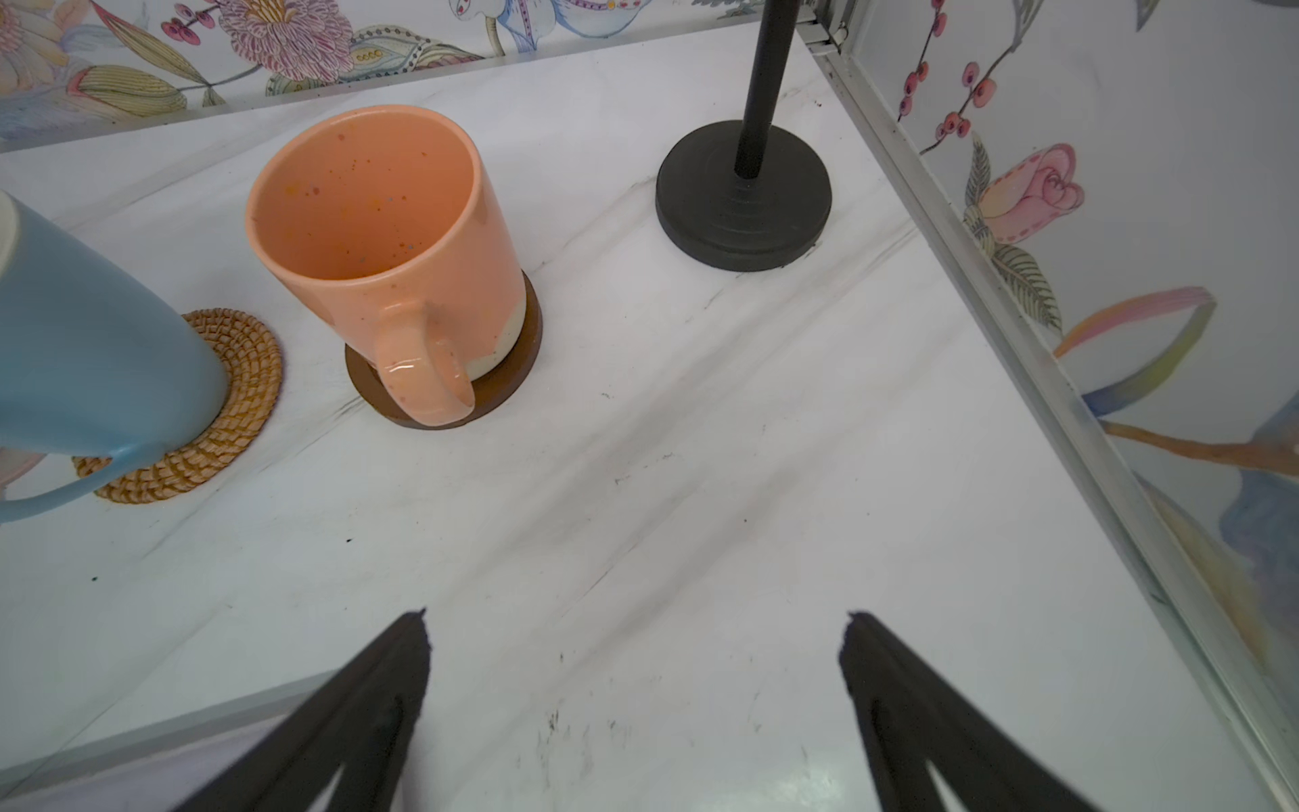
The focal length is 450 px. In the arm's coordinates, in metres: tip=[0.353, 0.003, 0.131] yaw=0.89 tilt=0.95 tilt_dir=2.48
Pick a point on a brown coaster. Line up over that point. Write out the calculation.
Brown coaster: at (241, 340)
Where the gripper would land: (643, 649)
Gap right in the picture ~ -0.231 m
Gap up in the picture ~ 0.145 m
Picture right, in the arm's axes = (cos(yaw), sin(yaw)) = (cos(0.89), sin(0.89)) = (0.629, 0.777)
Picture up, in the arm's axes = (-sin(yaw), cos(yaw)) = (-0.777, 0.629)
Move = gap right * picture right + gap up * picture up = -0.231 * (0.629, 0.777) + 0.145 * (-0.777, 0.629) = (-0.258, -0.088) m
Target = tip + move = (0.353, 0.003) + (-0.258, -0.088) = (0.095, -0.085) m
Length of the move = sqrt((-0.258)**2 + (-0.088)**2) = 0.273 m
Lined up already (within 0.02 m)? 0.273 >= 0.02, so no
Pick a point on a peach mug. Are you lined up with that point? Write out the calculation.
Peach mug: at (372, 221)
Where the gripper would land: (643, 649)
Gap right in the picture ~ -0.132 m
Gap up in the picture ~ 0.172 m
Picture right, in the arm's axes = (cos(yaw), sin(yaw)) = (cos(0.89), sin(0.89)) = (0.629, 0.777)
Picture up, in the arm's axes = (-sin(yaw), cos(yaw)) = (-0.777, 0.629)
Move = gap right * picture right + gap up * picture up = -0.132 * (0.629, 0.777) + 0.172 * (-0.777, 0.629) = (-0.217, 0.006) m
Target = tip + move = (0.353, 0.003) + (-0.217, 0.006) = (0.136, 0.009) m
Length of the move = sqrt((-0.217)**2 + 0.006**2) = 0.217 m
Lined up (within 0.02 m)? 0.217 >= 0.02, so no
